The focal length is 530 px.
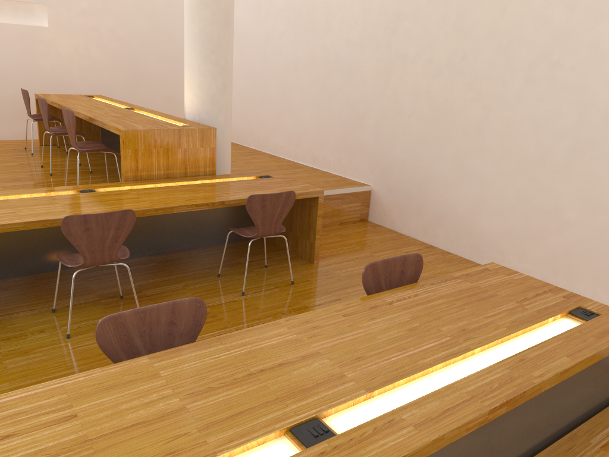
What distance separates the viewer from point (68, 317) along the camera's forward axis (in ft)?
10.2

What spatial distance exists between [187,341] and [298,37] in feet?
16.4

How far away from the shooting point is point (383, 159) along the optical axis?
5252mm

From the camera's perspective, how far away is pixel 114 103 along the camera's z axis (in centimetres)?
580

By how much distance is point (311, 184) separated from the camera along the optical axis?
5305 mm

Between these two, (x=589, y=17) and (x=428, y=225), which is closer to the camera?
(x=589, y=17)

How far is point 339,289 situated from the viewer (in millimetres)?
3768

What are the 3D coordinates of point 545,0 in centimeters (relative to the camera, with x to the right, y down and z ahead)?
(171, -162, 375)

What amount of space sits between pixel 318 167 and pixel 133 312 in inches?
178

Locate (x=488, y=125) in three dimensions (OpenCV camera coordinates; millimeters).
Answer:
(1482, -826, 4248)

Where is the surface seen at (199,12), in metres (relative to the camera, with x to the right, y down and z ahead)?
(-0.88, -1.80, 4.40)

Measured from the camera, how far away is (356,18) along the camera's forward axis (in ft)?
17.4

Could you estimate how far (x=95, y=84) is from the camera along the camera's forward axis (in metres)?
7.03

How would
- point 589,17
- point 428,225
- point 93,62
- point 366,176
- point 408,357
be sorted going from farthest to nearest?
point 93,62 → point 366,176 → point 428,225 → point 589,17 → point 408,357

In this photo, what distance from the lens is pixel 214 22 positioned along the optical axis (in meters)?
4.43

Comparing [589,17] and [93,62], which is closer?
[589,17]

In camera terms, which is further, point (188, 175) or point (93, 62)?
point (93, 62)

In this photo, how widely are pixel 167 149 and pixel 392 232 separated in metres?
2.31

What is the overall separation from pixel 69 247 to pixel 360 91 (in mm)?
3179

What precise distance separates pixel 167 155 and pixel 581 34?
3.07 m

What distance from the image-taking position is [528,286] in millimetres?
2436

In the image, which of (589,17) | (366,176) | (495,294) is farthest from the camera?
(366,176)

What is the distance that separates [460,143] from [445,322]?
110 inches
